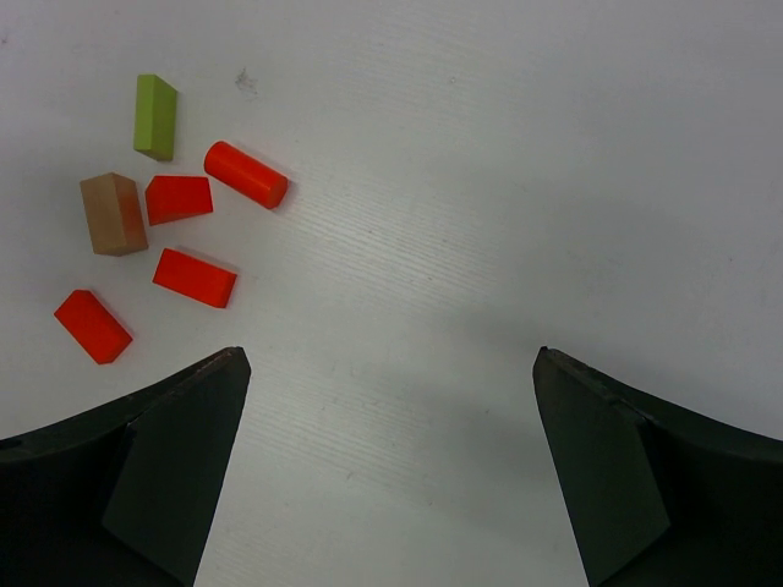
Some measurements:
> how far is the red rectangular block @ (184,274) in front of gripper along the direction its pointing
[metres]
Approximately 0.133 metres.
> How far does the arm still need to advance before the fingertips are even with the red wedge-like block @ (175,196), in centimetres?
About 17.2 centimetres.
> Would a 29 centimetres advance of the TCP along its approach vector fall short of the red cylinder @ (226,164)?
no
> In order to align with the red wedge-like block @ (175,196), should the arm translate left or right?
Going by the photo, left.
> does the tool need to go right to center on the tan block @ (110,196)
no
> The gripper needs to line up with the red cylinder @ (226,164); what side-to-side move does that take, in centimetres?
10.3 centimetres left, more or less.
